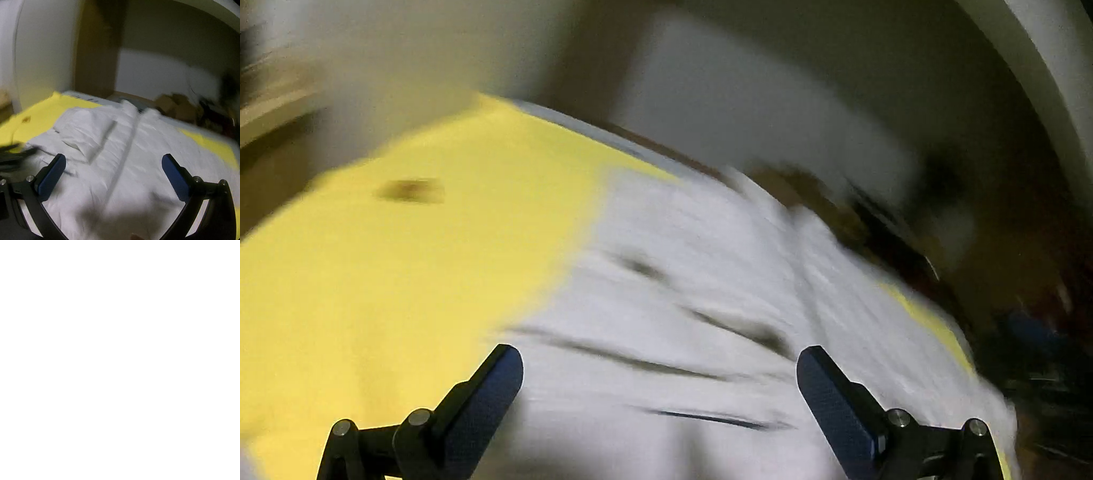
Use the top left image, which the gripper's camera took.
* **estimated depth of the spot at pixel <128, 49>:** 1601mm.
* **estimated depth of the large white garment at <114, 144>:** 339mm.
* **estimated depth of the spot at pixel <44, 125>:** 405mm.
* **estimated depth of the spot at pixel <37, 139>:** 285mm.
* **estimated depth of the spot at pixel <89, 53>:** 981mm.
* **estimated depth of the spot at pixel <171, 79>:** 1612mm.
